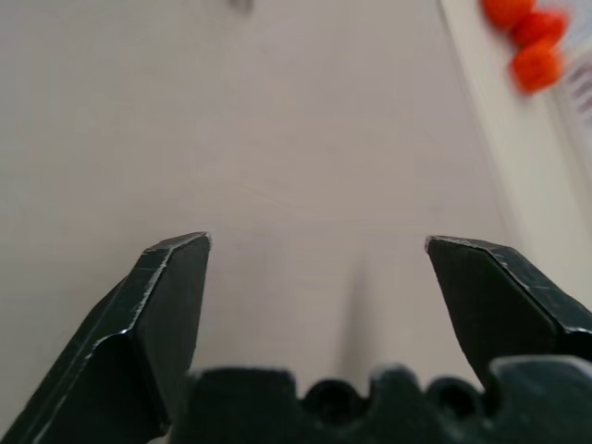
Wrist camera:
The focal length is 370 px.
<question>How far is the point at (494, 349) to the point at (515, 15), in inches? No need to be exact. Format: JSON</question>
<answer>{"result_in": 14}</answer>
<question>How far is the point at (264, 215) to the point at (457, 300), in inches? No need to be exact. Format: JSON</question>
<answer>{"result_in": 3}</answer>
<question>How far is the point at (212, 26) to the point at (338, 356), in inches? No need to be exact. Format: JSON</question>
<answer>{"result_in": 5}</answer>
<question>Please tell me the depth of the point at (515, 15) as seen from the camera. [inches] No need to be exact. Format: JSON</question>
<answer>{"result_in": 12}</answer>
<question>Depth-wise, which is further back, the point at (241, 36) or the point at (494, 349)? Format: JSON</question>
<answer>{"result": "point at (241, 36)"}</answer>
